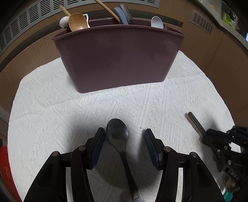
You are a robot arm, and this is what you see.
**Question:** Camera-to-dark metal spoon at pixel (117, 132) range, in centimetres?
**Answer:** 11.1

**Question:** Compare the depth of the white textured cloth at pixel (46, 99) and the maroon utensil holder at pixel (117, 62); which is closer to the camera?
**Answer:** maroon utensil holder

**Question:** How far back from the lens is the surface at (75, 126), in centimetres?
**Answer:** 12.3

**Question:** Depth estimate for the surface at (170, 168), please. [centimetres]
**Answer:** 5.2

